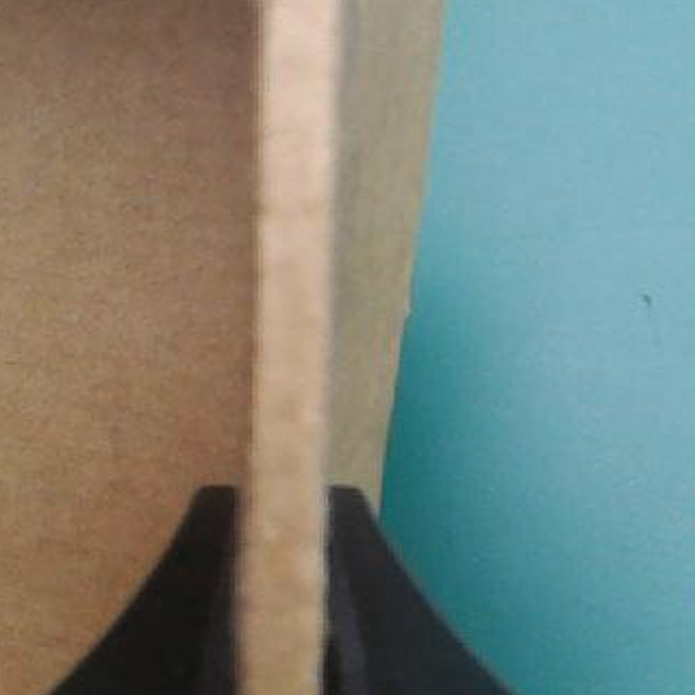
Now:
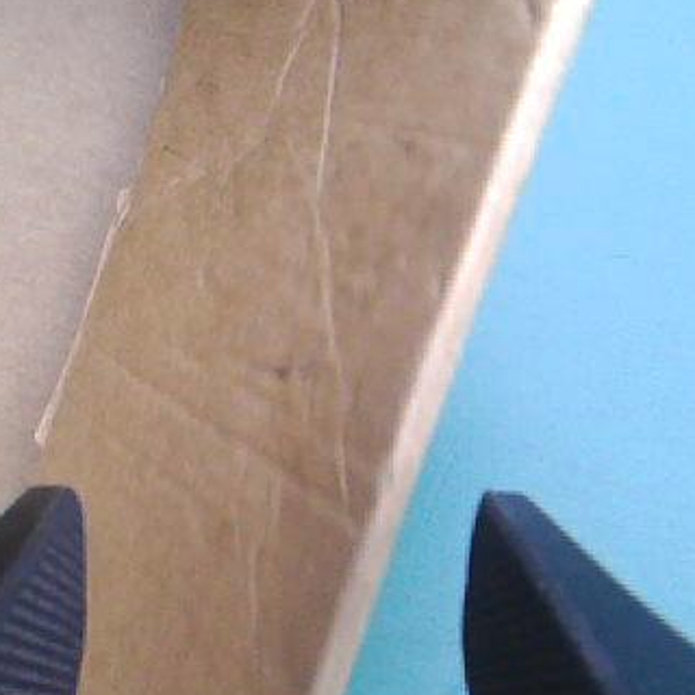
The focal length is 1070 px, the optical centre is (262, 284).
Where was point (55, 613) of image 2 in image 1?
on the gripper
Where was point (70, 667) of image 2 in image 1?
on the gripper
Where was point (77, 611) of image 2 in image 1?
on the gripper
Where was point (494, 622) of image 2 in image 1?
on the gripper
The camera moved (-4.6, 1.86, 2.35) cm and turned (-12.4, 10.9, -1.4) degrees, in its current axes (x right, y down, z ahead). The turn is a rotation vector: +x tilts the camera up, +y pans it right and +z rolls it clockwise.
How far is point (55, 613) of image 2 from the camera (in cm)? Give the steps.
Match in image 1: it moves with the camera, so can't triangulate
Depth by eye ≈ 10.7 cm
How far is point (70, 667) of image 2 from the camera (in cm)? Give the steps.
Match in image 1: it moves with the camera, so can't triangulate
Depth by eye ≈ 11.5 cm
